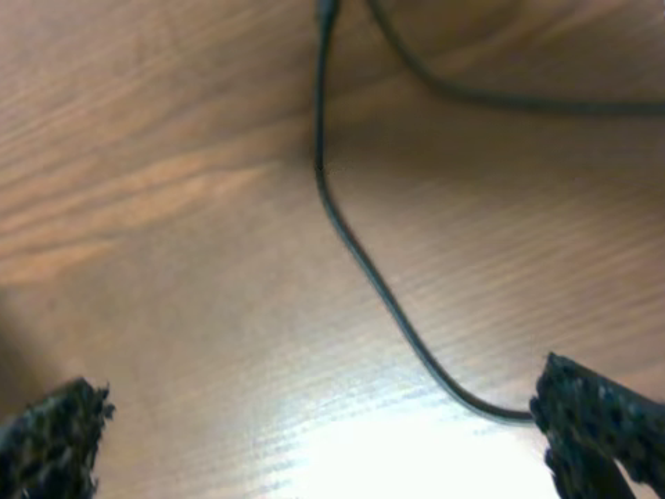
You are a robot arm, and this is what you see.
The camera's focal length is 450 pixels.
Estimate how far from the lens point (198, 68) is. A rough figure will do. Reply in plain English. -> Around 25 centimetres.
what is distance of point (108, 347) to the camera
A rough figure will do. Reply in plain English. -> About 25 centimetres.
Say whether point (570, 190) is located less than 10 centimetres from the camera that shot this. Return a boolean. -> false
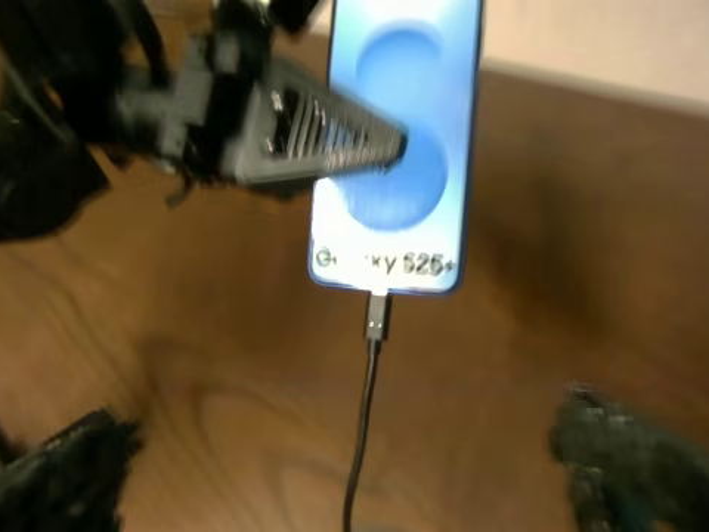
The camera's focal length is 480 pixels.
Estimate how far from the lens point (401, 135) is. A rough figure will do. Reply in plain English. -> Around 22 centimetres.
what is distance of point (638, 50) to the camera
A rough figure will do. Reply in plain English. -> About 55 centimetres.
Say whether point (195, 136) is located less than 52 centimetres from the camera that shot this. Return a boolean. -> true
